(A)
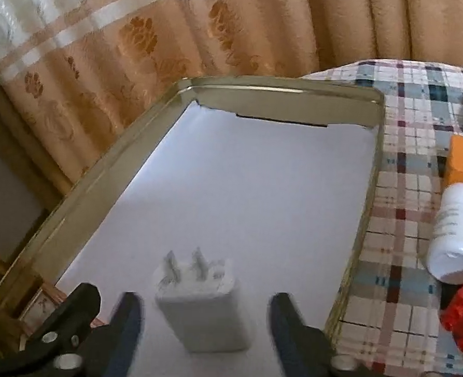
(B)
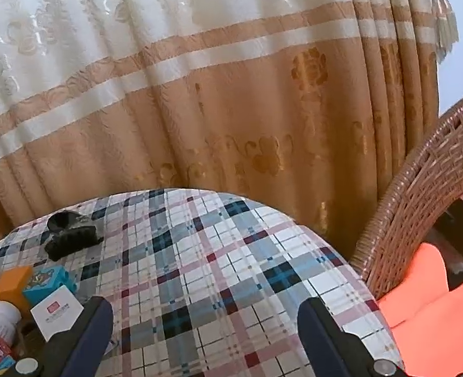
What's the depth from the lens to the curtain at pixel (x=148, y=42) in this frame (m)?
0.424

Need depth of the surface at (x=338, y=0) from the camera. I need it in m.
0.448

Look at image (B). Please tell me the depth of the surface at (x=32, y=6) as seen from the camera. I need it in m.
0.351

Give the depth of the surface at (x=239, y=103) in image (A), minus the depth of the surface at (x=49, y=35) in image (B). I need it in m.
-0.079

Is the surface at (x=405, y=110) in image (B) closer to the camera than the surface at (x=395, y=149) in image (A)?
no

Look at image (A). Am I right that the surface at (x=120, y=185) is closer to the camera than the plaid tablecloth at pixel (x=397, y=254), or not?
no

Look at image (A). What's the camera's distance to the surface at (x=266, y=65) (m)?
0.504

